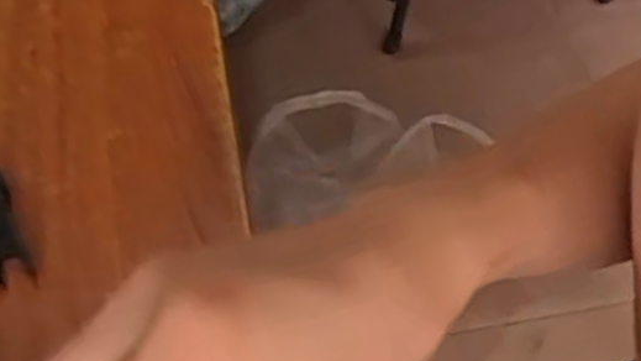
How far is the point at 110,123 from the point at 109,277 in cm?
7.9

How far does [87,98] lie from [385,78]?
927 millimetres

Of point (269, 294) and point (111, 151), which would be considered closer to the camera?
point (269, 294)

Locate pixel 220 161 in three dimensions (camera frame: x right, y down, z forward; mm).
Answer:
(-41, -8, 354)

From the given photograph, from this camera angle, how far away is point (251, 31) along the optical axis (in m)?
1.270

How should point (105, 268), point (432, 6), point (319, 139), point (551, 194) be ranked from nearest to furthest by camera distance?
point (551, 194) < point (105, 268) < point (319, 139) < point (432, 6)

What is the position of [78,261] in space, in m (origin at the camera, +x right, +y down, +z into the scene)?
(-0.091, 0.030, 0.322)

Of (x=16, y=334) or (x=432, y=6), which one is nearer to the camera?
(x=16, y=334)

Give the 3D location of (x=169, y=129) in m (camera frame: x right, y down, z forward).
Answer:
(-0.063, -0.021, 0.364)

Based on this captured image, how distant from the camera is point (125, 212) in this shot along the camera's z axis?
334mm

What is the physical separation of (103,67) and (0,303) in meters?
0.124

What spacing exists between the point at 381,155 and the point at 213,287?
69.8 centimetres

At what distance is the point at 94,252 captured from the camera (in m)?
0.323

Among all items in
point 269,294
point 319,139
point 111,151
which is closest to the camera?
point 269,294

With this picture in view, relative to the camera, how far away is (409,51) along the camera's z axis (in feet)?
4.156

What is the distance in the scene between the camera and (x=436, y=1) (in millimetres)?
1236

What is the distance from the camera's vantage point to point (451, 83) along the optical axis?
1.337m

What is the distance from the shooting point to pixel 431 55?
1.292m

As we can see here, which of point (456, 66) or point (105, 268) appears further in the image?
point (456, 66)

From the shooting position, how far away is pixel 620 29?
4.161 ft

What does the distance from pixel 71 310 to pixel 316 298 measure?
0.437 ft

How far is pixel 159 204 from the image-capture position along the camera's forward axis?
0.335 metres

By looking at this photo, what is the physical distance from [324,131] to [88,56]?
47.5 centimetres
